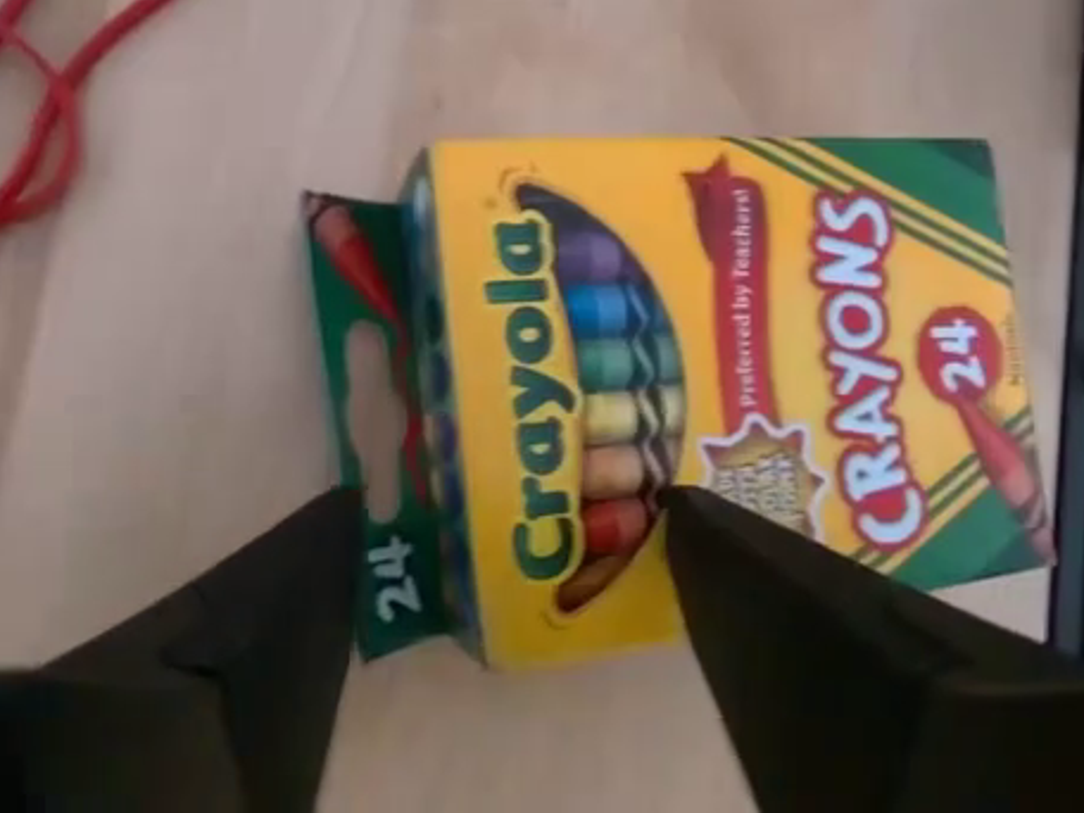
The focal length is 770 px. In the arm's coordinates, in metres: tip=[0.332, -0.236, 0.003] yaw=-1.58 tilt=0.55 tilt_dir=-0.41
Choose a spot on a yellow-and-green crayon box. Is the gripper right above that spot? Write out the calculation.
Yellow-and-green crayon box: at (728, 364)
Going straight down, the gripper lands at: (522, 526)
Gap right in the picture ≈ 0.025 m
Gap up in the picture ≈ 0.021 m
Picture right, in the arm's axes = (cos(yaw), sin(yaw)) = (cos(-1.58), sin(-1.58)) = (-0.009, -1.000)
Picture up, in the arm's axes = (-sin(yaw), cos(yaw)) = (1.000, -0.009)
Move = gap right · picture right + gap up · picture up = 0.025 · (-0.009, -1.000) + 0.021 · (1.000, -0.009) = (0.021, -0.025) m
New position = tip + move = (0.332, -0.236) + (0.021, -0.025) = (0.353, -0.261) m
Length of the move = √(0.021² + (-0.025)²) = 0.033 m
Lined up (within 0.02 m)? 0.033 ≥ 0.02, so no
